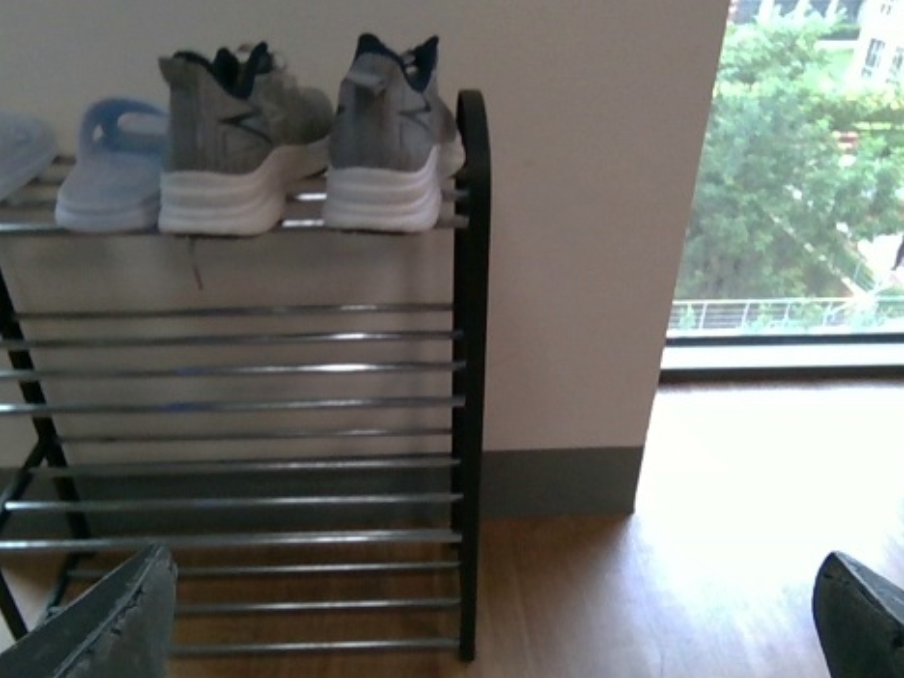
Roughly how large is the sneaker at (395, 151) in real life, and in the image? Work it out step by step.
Actual span ~ 12.5 cm
Endpoints: (390, 231), (402, 54)
Span in the image = sqrt((402 - 390)**2 + (231 - 54)**2) = 177 px
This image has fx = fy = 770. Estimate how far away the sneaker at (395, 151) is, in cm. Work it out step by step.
Distance from the camera = focal length * actual span / span in the image = 770 * 12.5 / 177 = 54.4 cm
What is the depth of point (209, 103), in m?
0.53
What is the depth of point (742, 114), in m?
1.21
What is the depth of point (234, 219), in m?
0.56
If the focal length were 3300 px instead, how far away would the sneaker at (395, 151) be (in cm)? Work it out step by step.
Distance from the camera = focal length * actual span / span in the image = 3300 * 12.5 / 177 = 233.1 cm
